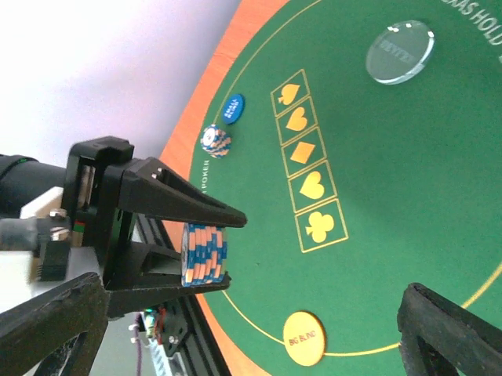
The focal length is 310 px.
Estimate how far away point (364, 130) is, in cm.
30.8
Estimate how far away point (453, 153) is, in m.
0.244
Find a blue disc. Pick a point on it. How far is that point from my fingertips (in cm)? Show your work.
Where the fingertips would meet: at (255, 291), depth ≈ 9.6 cm
Blue disc: at (234, 106), depth ≈ 47.3 cm
Ahead = object depth − fingertip depth = 47.3 − 9.6 = 37.7 cm
Right of the fingertips ≈ -2.7 cm
Down from the fingertips ≈ -15.7 cm
Total distance = √(ahead² + right² + down²) = √(37.7² + (-2.7)² + (-15.7)²) = 40.9 cm
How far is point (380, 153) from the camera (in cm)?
28.9
